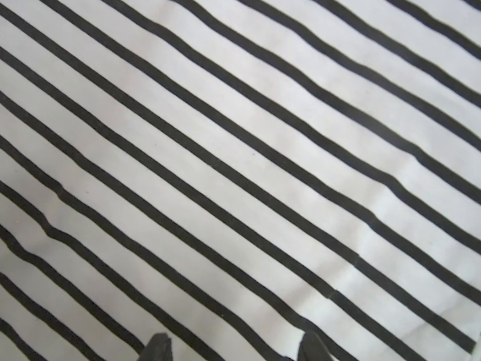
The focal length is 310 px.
| tool tip to the cloth seen at column 230, row 124 along axis | 86 mm |
| Vertical gripper aim correction toward the cloth seen at column 230, row 124 (wrist cam) | up |
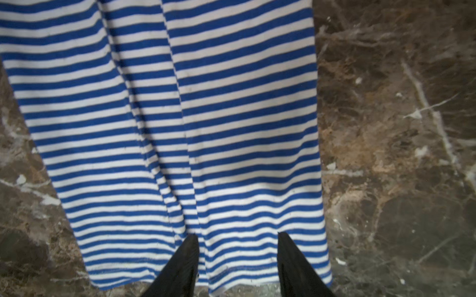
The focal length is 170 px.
| tool tip to the cloth seen at column 166, row 93 along axis | 65 mm |
| Vertical gripper aim correction toward the cloth seen at column 166, row 93 (wrist cam) | up |
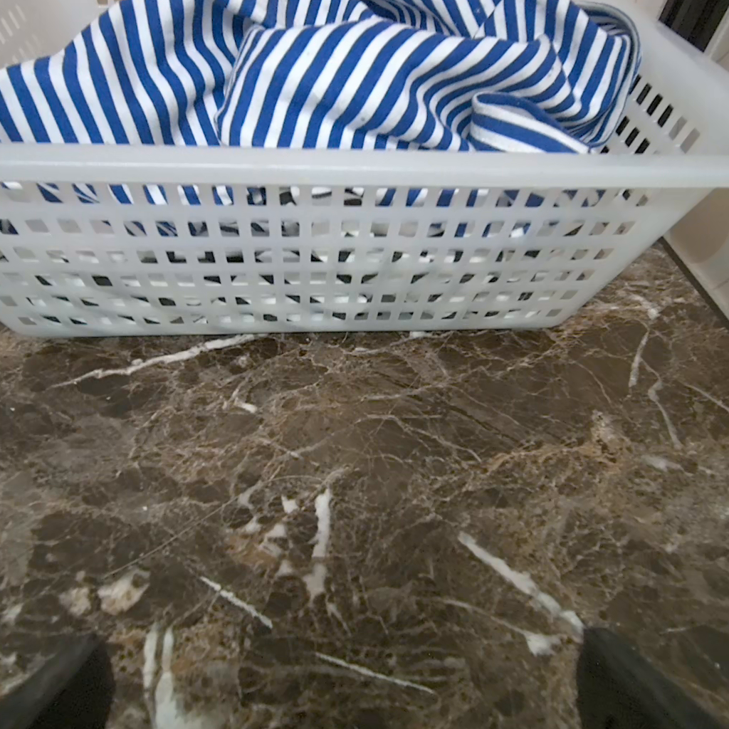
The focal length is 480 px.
| tool tip to the white basket seen at column 346, row 255 along axis | 125 mm |
| Vertical gripper aim correction toward the white basket seen at column 346, row 255 (wrist cam) | up |
